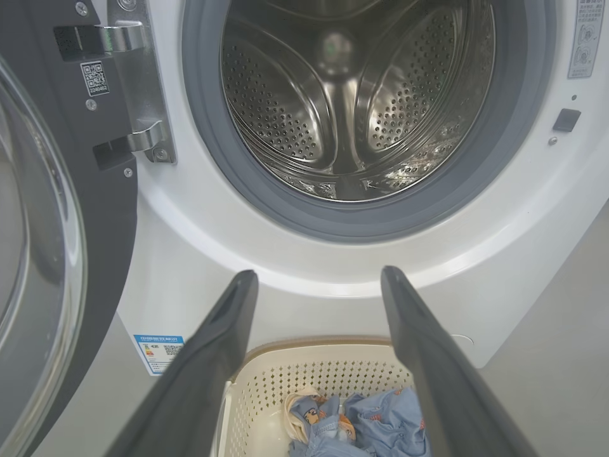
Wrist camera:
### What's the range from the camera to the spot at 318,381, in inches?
19.4in

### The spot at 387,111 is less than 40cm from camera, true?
no

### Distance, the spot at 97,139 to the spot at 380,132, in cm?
50.2cm

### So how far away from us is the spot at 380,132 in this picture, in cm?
60.9cm

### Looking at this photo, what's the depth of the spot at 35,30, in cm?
16.5cm

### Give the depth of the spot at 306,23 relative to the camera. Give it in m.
0.499m

